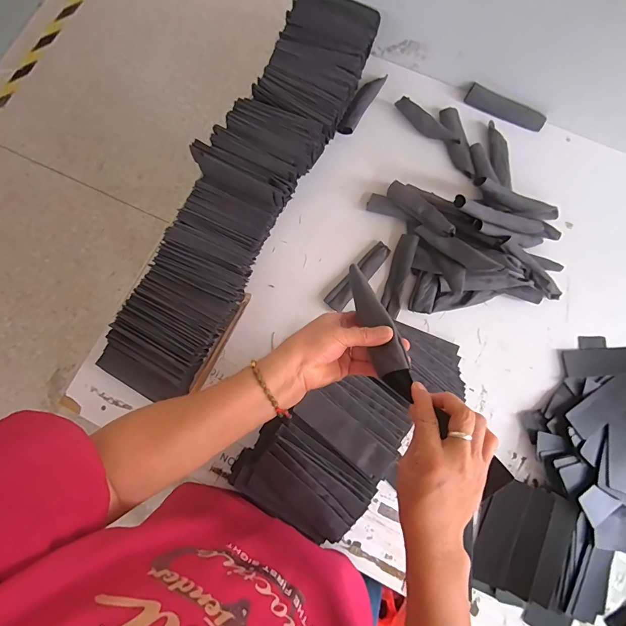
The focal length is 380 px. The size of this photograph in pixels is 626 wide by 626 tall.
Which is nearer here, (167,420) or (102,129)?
(167,420)

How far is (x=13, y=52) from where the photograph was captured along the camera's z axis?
5.870 ft

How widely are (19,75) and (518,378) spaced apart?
2.412 m

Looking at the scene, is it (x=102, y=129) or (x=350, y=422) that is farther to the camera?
(x=102, y=129)

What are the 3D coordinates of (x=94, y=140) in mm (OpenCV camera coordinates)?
(-984, -777, 1707)

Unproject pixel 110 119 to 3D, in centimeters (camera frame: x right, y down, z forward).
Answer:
(-91.9, -87.7, 172.1)

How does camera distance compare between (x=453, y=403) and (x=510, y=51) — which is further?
(x=510, y=51)

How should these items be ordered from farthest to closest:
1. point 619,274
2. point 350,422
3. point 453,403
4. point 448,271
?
point 619,274, point 448,271, point 350,422, point 453,403

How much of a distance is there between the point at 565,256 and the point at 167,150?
5.123 ft

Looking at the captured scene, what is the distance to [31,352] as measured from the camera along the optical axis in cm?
145.2

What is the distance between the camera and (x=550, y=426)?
1.984 ft

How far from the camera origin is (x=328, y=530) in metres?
0.521

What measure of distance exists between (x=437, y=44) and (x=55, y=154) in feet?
5.703

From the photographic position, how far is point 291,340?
410 mm

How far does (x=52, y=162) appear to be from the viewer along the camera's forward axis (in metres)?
1.707

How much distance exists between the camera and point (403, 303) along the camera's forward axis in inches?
25.71

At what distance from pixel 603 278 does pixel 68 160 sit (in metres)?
2.026

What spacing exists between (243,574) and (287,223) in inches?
21.65

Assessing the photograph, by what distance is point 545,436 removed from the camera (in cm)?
59.8

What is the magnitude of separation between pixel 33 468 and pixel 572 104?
96.1cm

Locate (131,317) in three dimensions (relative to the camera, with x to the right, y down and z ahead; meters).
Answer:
(-0.299, 0.007, 0.624)

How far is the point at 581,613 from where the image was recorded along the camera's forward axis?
55.2 centimetres

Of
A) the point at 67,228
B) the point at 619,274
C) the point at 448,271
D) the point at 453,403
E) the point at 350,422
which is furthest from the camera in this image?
the point at 67,228
